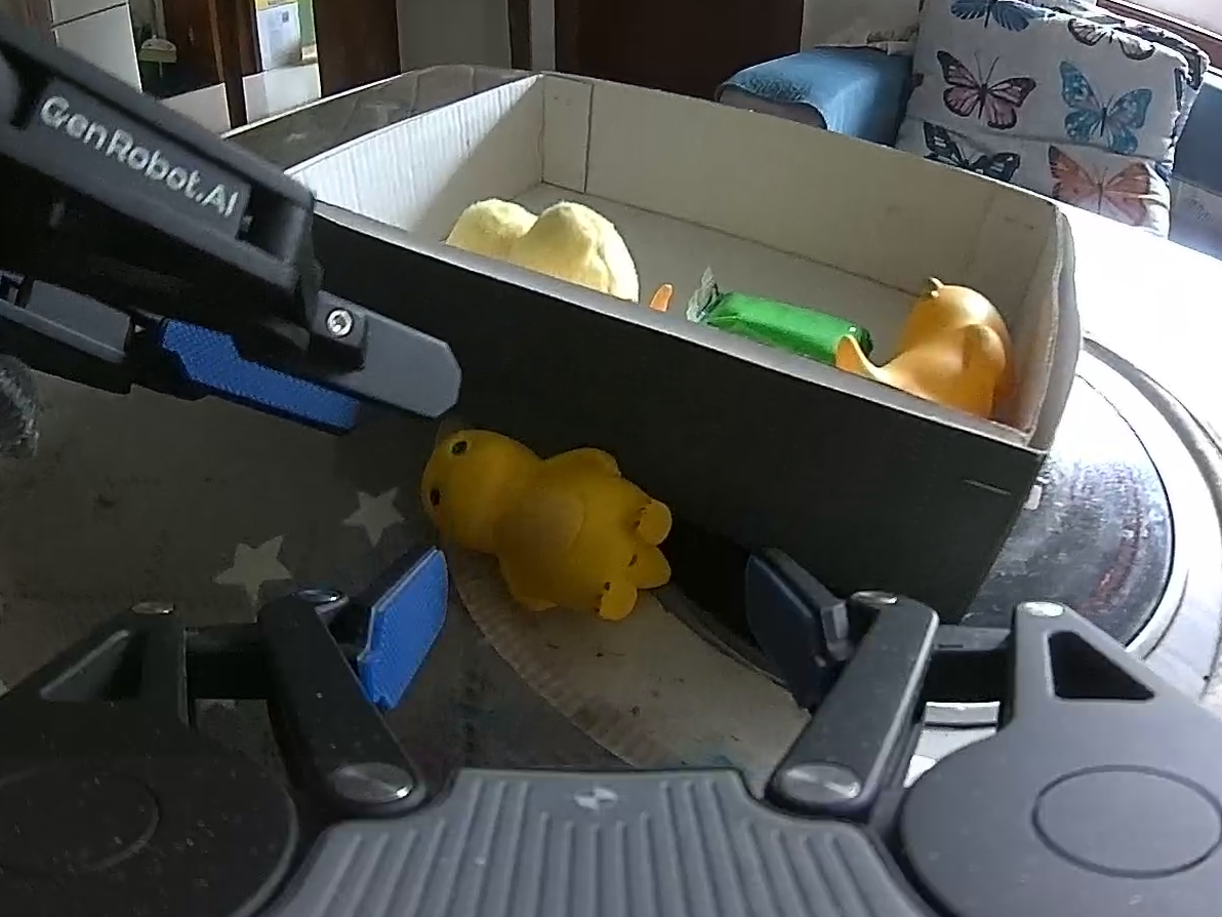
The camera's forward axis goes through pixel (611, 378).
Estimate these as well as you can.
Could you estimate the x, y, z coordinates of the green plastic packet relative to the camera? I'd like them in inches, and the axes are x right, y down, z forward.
(2.9, -0.7, 10.4)
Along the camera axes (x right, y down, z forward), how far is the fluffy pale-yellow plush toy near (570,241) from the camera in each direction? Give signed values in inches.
(-0.3, -1.7, 9.6)
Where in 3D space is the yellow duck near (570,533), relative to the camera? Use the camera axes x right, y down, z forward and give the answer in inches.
(-0.2, 1.6, 7.4)
